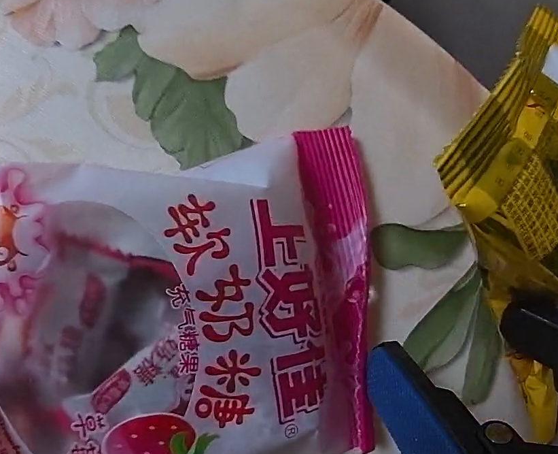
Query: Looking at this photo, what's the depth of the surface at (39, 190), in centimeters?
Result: Approx. 8.2 centimeters.
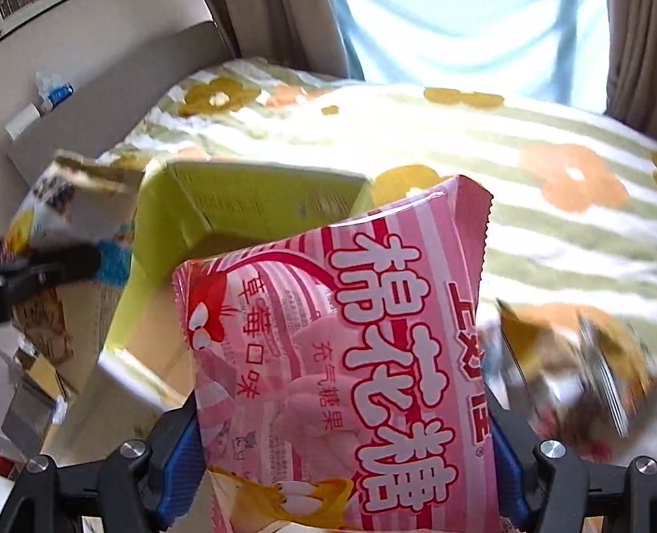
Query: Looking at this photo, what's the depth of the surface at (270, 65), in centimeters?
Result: Approx. 135.8 centimeters.
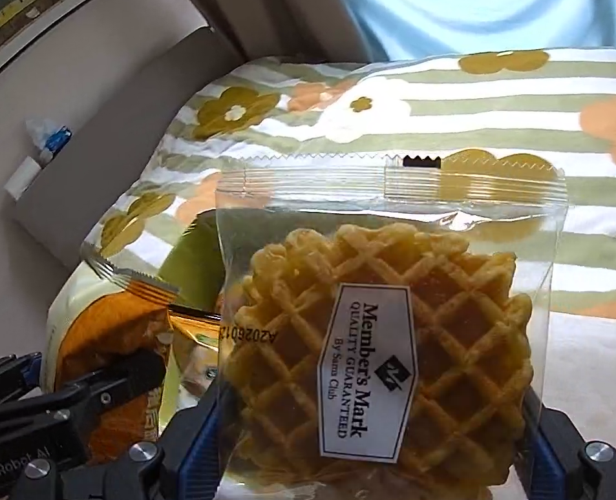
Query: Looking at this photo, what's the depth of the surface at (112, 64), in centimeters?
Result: Approx. 124.9 centimeters.
